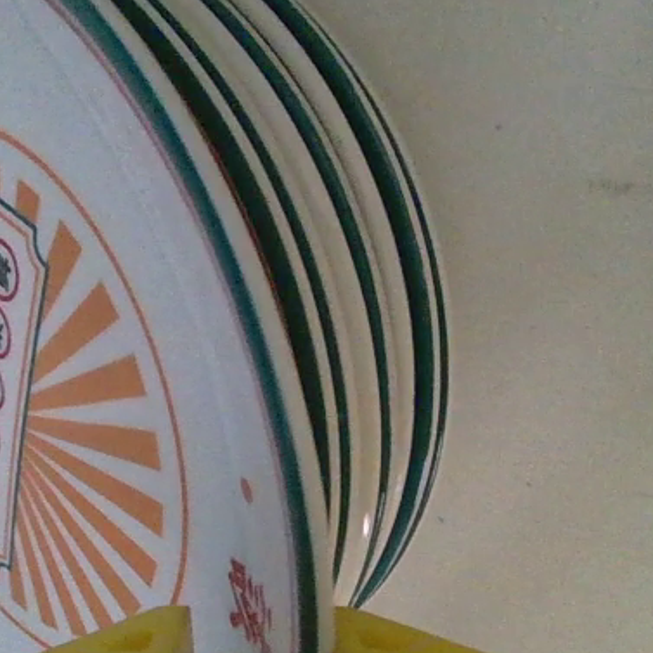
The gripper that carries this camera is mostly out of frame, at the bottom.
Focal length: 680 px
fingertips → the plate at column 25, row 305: 80 mm
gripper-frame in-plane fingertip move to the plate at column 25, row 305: 45 mm to the left, 28 mm up
